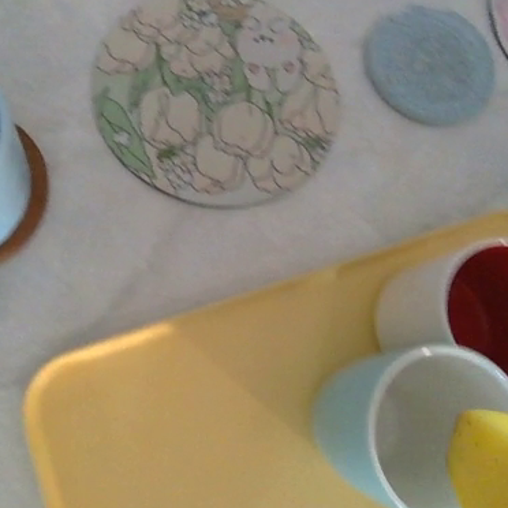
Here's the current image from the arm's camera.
If the brown coaster @ (29, 186) were pushed a little toward the left edge of the frame, would it get farther from the centre?
1. yes
2. no
1
Which side of the image centre is crowded by the small grey coaster @ (428, 63), left or right?
1. right
2. left
1
